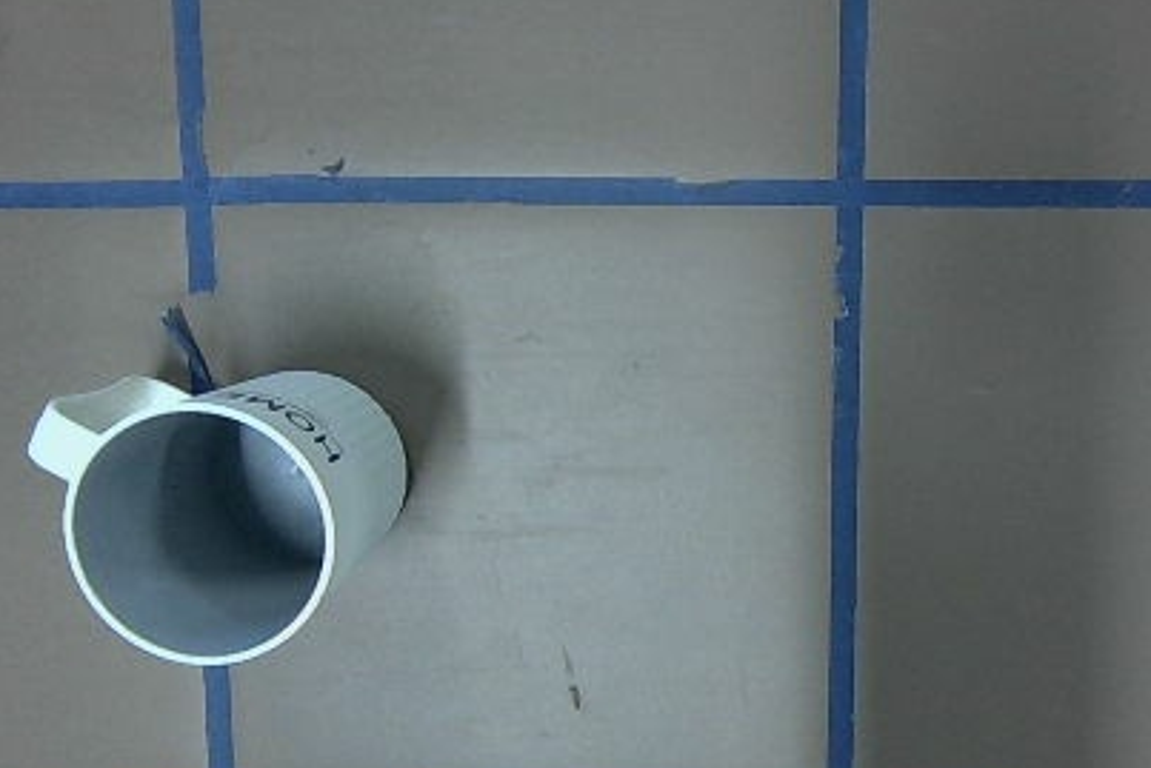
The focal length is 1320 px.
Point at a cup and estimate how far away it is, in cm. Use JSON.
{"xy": [209, 523], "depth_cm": 48.3}
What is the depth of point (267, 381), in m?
0.459
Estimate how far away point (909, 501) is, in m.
0.500
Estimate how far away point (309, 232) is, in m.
0.490
